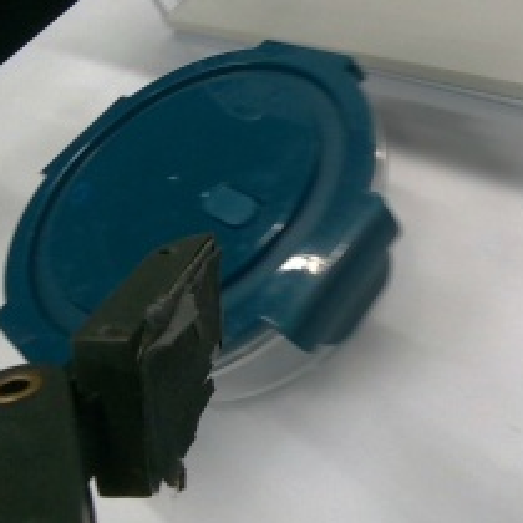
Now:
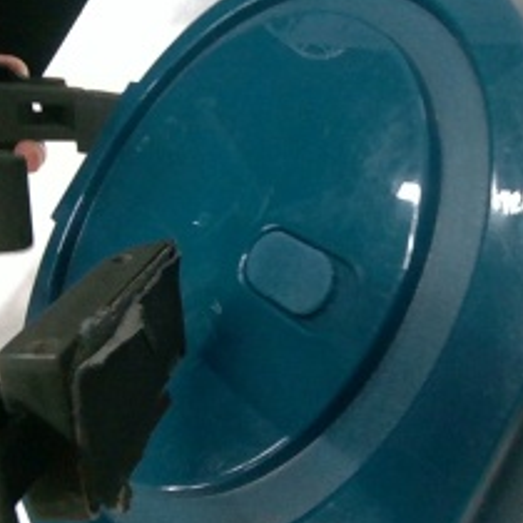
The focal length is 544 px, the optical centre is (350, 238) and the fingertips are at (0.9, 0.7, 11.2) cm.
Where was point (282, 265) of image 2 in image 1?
[226, 202]
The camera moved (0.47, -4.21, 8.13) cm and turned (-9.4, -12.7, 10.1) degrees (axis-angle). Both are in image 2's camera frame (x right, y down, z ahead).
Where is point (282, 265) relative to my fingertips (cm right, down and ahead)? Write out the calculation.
In image 1: (226, 202)
Lens distortion: small
Corrected for the turn = (226, 202) rotated by (9.4, 12.7, -10.1) degrees = (335, 125)
Shift in y = 125 − 265 = -140 px
Pixels from centre = 125 − 238 = -113 px
Depth = (focal length × move down − pixels from centre × move ahead) / shift = (544 × (-4.21) − (-113) × 8.13) / (-140) = (-2290.24 − (-918.69)) / (-140) = -1371.55 / (-140) = 9.8 cm
Right of the camera = (x − centre x) × depth / focal length = (282 − 350) × 9.8 / 544 = -1.2 cm
Down from the camera = (y − centre y) × depth / focal length = (265 − 238) × 9.8 / 544 = 0.5 cm
Offset = (right, down, depth) − fingertips = (-1.2, 0.5, 9.8) − (0.9, 0.7, 11.2) = (-2.1, -0.2, -1.4) cm
Between the fingers? maybe
